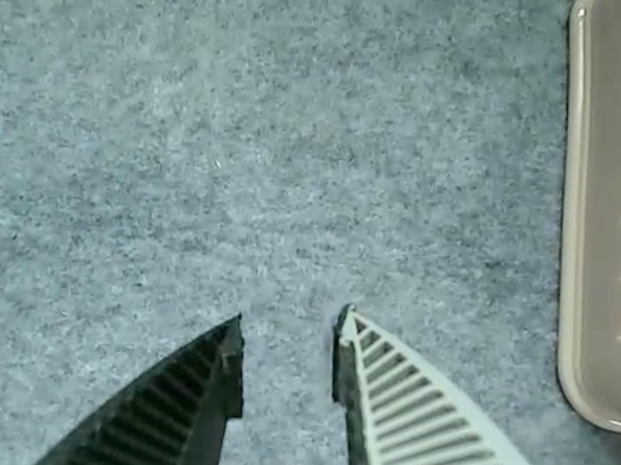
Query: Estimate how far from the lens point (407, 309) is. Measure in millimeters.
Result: About 192 millimeters.
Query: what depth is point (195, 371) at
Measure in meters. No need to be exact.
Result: Point (195, 371) sits about 0.12 meters away.
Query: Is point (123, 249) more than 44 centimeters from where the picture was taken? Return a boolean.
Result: False
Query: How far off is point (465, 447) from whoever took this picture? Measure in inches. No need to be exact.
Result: I'd estimate 4 inches.
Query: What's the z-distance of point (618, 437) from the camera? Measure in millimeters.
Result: The camera is 190 millimeters from point (618, 437).
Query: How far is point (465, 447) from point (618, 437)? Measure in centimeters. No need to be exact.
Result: The distance is about 12 centimeters.
